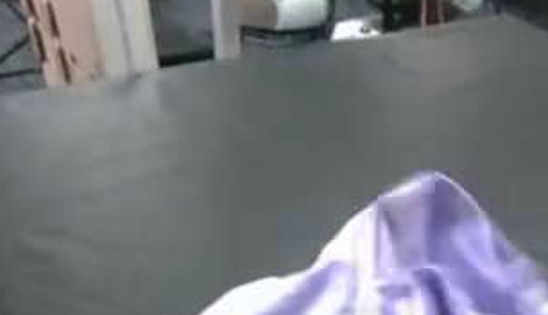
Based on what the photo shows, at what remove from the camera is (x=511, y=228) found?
0.587 m

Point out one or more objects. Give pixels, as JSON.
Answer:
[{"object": "soft ridge", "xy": [430, 253]}]

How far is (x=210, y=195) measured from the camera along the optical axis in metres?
0.599

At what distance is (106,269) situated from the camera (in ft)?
1.584

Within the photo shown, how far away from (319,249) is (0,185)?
292 mm

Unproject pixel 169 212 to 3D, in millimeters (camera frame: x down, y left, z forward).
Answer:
(51, 92, 565)

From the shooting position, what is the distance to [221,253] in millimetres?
514

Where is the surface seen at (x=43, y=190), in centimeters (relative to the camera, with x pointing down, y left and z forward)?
(3.2, 20.3, 58.3)

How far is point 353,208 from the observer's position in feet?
1.963

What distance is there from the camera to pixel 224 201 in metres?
0.594

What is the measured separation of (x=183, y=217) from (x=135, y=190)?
6.6cm

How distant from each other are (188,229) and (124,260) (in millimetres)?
67

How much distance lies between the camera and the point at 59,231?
0.525m

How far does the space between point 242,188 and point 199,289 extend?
0.563 feet

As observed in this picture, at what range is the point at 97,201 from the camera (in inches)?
22.60
